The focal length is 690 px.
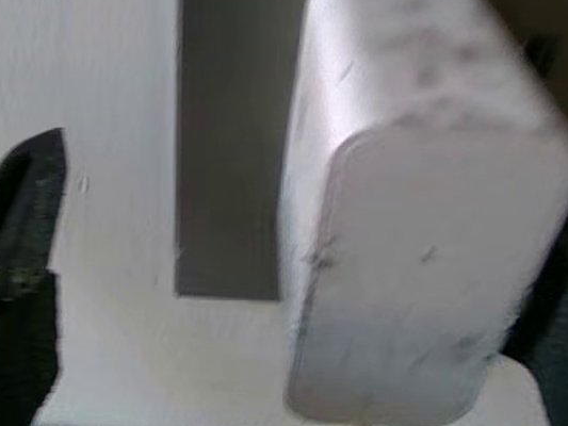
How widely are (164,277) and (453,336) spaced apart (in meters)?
0.087

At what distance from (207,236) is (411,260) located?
0.211 ft

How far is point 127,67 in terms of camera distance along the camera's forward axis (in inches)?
5.19

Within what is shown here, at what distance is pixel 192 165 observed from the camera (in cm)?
13.3

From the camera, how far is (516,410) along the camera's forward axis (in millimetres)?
203

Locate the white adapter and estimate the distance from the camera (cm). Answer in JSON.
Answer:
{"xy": [416, 214], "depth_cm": 8.4}

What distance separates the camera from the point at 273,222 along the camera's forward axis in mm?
142

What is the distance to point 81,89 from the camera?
0.443 ft

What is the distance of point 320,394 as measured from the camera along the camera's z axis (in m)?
0.107

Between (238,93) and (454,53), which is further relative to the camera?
(238,93)

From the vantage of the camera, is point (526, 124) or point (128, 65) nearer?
point (526, 124)

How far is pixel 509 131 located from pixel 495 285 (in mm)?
23

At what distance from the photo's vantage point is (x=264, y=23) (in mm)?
116

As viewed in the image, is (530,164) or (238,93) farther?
(238,93)

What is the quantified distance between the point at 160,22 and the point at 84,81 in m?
0.020

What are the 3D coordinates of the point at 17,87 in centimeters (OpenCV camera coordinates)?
(-5.4, -2.5, 13.5)

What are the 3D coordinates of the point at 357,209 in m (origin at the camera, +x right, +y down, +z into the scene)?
(0.008, -0.001, 0.084)

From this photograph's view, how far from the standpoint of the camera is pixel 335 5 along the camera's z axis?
10.4cm

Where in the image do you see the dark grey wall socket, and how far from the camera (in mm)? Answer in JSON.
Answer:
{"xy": [233, 86], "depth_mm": 123}
